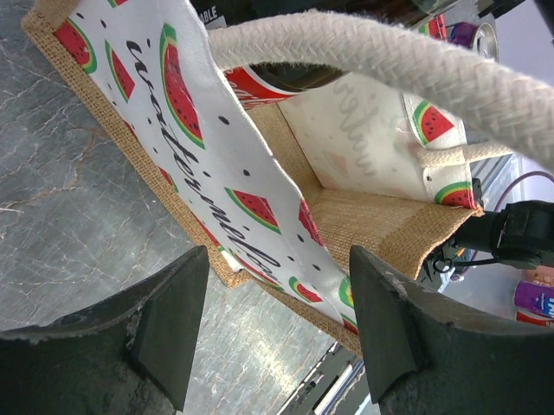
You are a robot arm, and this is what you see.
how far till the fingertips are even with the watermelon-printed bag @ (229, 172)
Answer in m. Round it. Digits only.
0.02
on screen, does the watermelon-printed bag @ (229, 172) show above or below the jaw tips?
above
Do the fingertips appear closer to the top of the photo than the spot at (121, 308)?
yes
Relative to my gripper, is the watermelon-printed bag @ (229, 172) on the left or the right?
left
